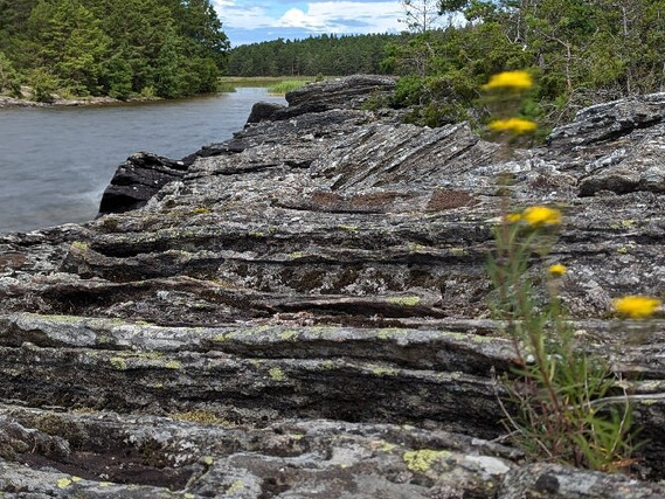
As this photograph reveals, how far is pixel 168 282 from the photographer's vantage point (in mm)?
8591

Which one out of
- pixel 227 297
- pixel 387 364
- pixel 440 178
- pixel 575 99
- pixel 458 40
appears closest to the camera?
pixel 387 364

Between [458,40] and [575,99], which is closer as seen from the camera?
[575,99]

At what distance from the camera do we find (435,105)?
3138 cm

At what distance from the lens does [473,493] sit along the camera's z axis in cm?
429

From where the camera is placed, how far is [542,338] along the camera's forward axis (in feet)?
14.4

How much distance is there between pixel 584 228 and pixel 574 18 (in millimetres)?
30196

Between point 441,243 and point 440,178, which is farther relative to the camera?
point 440,178

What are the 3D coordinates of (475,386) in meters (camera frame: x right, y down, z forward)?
(1.12, 1.06, 5.53)

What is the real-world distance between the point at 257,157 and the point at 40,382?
21.6 meters

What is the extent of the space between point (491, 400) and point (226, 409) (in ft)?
7.86

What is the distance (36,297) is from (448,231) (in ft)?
17.0

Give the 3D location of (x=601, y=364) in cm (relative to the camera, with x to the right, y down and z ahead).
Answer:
(172, 73, 453)

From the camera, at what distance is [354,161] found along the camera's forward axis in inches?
818

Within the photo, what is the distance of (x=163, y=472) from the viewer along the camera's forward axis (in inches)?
195

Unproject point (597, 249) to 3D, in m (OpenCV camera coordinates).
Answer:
(2.99, -0.01, 7.88)

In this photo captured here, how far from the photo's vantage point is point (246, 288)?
8585mm

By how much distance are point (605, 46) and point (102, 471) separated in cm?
2942

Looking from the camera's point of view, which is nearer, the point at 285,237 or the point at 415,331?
the point at 415,331

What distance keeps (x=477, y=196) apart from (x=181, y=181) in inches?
647

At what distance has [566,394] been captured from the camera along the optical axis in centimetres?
426

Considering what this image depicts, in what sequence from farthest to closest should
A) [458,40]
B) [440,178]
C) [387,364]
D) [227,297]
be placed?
[458,40], [440,178], [227,297], [387,364]

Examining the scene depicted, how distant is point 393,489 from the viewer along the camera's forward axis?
4.28 meters
